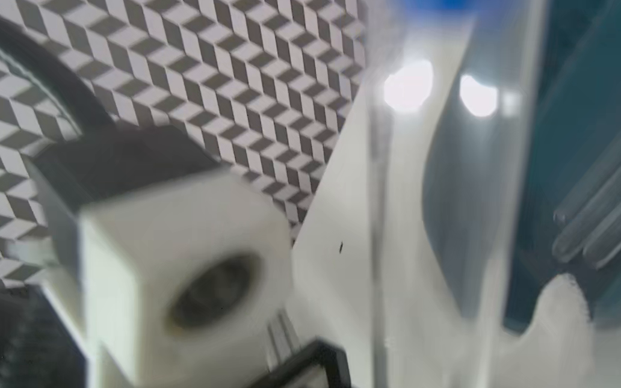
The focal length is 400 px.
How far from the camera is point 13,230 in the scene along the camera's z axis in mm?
558

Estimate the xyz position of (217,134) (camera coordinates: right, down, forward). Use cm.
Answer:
(-11.4, -7.1, 56.8)

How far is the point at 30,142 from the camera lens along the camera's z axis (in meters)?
0.533

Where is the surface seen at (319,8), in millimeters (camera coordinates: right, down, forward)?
(19, -227, 549)

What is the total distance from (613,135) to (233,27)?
44.4cm

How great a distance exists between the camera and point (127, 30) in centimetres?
52.0

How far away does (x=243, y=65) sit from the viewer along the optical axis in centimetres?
55.1

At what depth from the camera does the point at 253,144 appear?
0.579 m

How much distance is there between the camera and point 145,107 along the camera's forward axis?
0.544 m

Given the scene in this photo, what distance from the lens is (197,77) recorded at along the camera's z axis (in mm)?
546

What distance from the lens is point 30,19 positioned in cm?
50.2

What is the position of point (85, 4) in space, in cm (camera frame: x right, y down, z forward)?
(-23.7, -19.1, 50.6)

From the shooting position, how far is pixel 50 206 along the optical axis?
0.089 meters

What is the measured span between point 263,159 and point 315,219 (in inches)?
4.50

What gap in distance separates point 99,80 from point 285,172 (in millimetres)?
237
